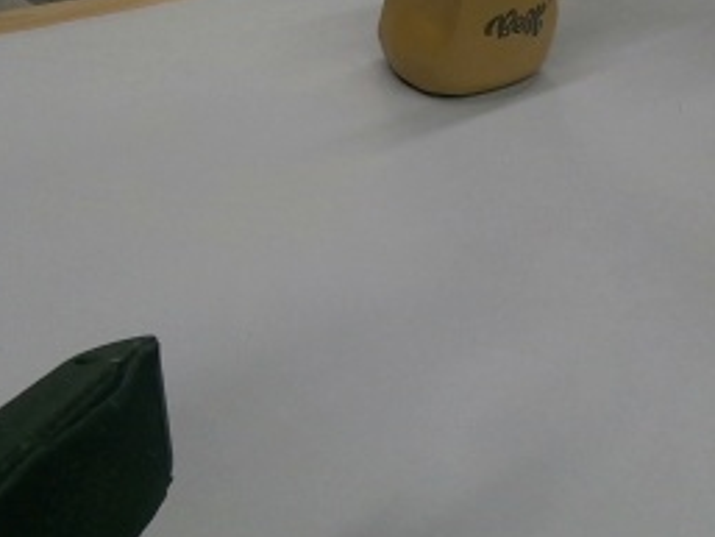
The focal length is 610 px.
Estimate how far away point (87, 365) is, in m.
0.079
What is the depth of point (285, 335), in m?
0.182
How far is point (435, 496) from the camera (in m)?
0.147
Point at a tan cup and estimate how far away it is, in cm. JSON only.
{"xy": [466, 34], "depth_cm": 26.0}
